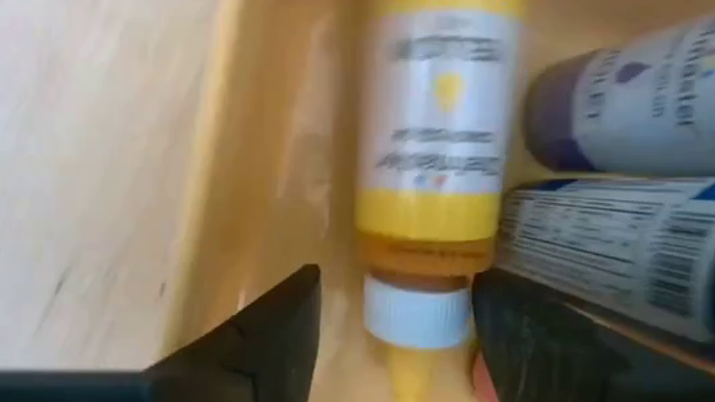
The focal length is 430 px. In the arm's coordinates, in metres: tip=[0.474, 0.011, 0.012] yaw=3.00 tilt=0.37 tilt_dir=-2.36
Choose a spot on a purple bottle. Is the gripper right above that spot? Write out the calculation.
Purple bottle: pixel (656, 106)
Spot straight below the gripper: (394, 296)
Gap right in the image ≈ 0.040 m
Gap up in the image ≈ 0.043 m
Image right, in the arm's axes = (cos(yaw), sin(yaw)) = (cos(3.00), sin(3.00)) = (-0.990, 0.141)
Image up, in the arm's axes = (-sin(yaw), cos(yaw)) = (-0.141, -0.990)
Move = gap right × image right + gap up × image up = 0.040 × (-0.990, 0.141) + 0.043 × (-0.141, -0.990) = (-0.046, -0.037) m
Goal = tip + move = (0.474, 0.011) + (-0.046, -0.037) = (0.428, -0.026) m
Distance to move = √((-0.046)² + (-0.037)²) = 0.059 m
Lined up (within 0.02 m)? 0.059 ≥ 0.02, so no
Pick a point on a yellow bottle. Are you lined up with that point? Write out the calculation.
Yellow bottle: pixel (443, 50)
Spot straight below the gripper: (394, 296)
Gap right in the image ≈ 0.001 m
Gap up in the image ≈ 0.054 m
Image right, in the arm's axes = (cos(yaw), sin(yaw)) = (cos(3.00), sin(3.00)) = (-0.990, 0.141)
Image up, in the arm's axes = (-sin(yaw), cos(yaw)) = (-0.141, -0.990)
Move = gap right × image right + gap up × image up = 0.001 × (-0.990, 0.141) + 0.054 × (-0.141, -0.990) = (-0.009, -0.053) m
Goal = tip + move = (0.474, 0.011) + (-0.009, -0.053) = (0.465, -0.042) m
Distance to move = √((-0.009)² + (-0.053)²) = 0.054 m
Lined up (within 0.02 m)? 0.054 ≥ 0.02, so no
